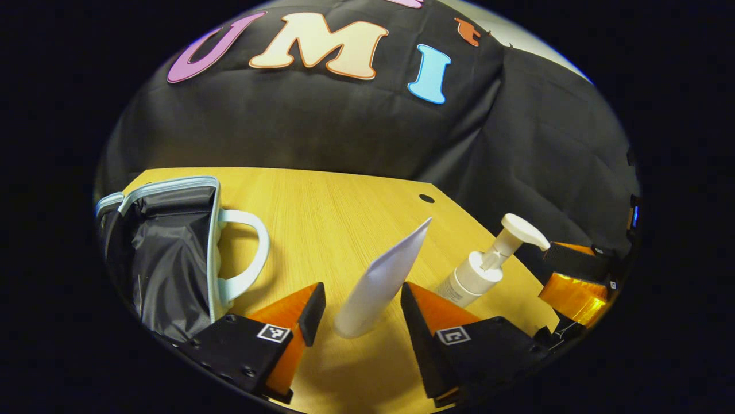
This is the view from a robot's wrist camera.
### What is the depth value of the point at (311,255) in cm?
25.9

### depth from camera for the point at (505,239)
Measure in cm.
11.9

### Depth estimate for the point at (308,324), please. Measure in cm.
8.6

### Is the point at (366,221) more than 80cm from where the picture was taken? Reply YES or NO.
NO

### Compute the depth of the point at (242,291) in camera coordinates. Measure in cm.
13.4

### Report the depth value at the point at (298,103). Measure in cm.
38.5

